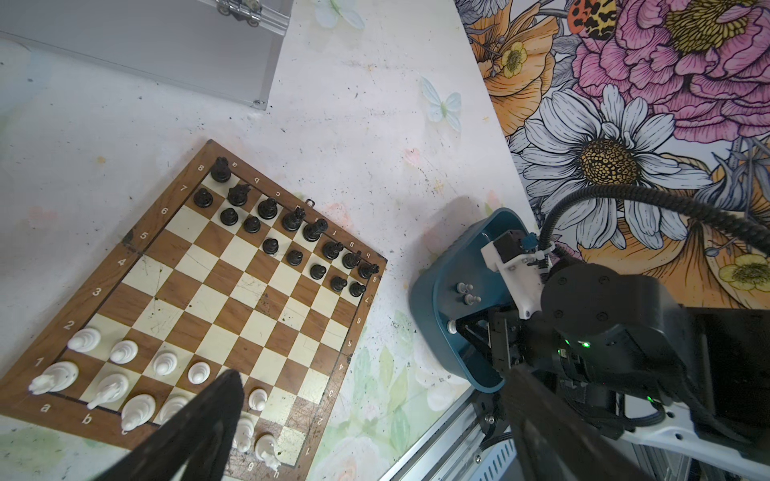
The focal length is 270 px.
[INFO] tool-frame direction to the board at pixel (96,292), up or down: down
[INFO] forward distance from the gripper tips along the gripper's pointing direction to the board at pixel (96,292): 4.4 inches
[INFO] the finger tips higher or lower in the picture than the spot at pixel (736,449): higher
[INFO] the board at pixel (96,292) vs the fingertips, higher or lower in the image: higher
